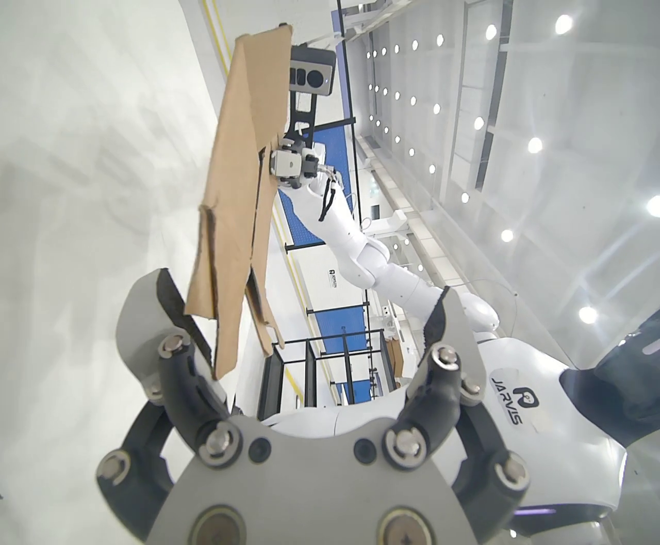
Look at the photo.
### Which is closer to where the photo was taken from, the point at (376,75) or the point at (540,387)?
the point at (540,387)

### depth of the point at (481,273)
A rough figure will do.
4.5 m

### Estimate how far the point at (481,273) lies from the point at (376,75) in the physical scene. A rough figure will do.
5.1 m

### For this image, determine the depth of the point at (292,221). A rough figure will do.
3.4 m

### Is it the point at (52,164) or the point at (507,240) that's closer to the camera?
the point at (52,164)

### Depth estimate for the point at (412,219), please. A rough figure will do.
5.8 m

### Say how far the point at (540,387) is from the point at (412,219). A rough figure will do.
6.0 m

